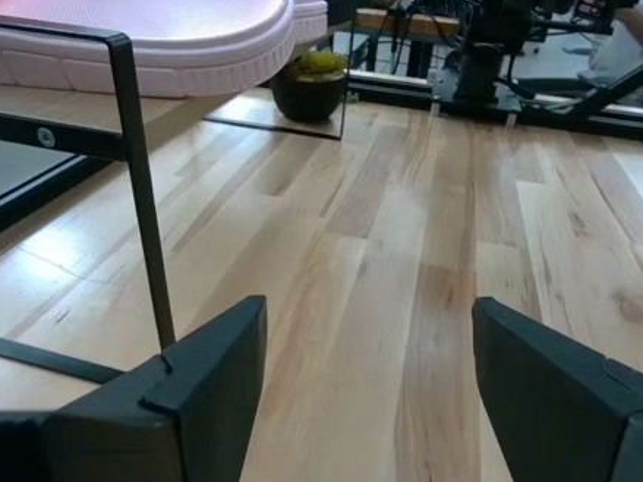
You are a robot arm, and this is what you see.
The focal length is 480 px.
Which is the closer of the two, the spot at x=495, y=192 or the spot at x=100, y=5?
the spot at x=100, y=5

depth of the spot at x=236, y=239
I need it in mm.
The depth is 385mm.

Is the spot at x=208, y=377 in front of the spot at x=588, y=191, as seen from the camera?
Yes

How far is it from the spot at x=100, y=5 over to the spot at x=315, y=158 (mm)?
Roughly 320mm in a straight line.

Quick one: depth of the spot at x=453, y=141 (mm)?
Close to 599mm.

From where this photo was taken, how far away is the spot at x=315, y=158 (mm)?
The depth is 529mm.

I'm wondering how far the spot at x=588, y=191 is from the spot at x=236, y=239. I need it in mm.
It's about 377mm.

